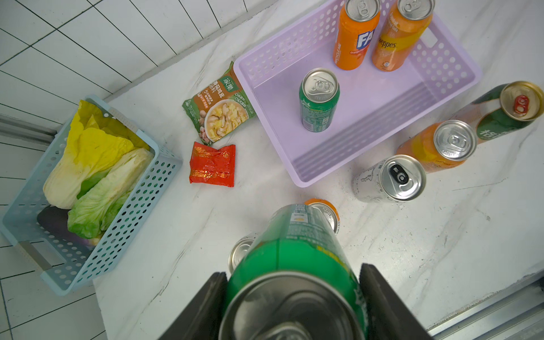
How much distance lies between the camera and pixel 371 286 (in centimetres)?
7.4

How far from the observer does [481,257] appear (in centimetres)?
33.4

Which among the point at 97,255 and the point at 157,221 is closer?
the point at 97,255

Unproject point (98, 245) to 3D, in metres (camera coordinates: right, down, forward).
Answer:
(-0.319, 0.123, 0.333)

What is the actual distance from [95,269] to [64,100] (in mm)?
378

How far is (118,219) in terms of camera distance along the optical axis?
0.34m

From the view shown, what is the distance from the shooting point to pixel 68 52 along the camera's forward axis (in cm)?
38.2

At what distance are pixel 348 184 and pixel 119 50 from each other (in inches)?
22.13

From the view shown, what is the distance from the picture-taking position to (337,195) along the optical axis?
37.3cm

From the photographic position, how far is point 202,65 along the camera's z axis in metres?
0.44

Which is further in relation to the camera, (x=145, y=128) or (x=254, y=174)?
(x=145, y=128)

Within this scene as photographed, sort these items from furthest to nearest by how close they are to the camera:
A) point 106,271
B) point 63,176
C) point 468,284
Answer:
point 106,271 → point 63,176 → point 468,284

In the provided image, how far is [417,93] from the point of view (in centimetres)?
37.7

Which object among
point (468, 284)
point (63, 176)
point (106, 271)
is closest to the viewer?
point (468, 284)

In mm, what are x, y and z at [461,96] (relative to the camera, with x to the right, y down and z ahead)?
(350, -134, 367)

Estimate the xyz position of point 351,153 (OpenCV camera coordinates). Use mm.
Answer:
(141, -31, 378)

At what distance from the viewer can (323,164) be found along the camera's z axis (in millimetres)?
380

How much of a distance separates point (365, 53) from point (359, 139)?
0.15 metres

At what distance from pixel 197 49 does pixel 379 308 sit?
543mm

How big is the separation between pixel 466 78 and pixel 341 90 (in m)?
0.19

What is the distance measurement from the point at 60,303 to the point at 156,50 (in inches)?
21.26

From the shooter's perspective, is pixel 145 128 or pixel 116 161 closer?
pixel 116 161

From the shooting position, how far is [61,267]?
35.1 cm
